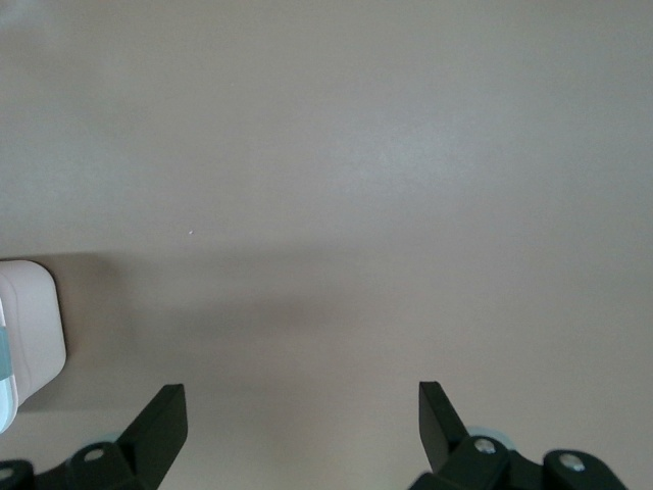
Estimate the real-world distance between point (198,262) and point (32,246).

266 millimetres

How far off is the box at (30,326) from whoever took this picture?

538 millimetres

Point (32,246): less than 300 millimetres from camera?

nope

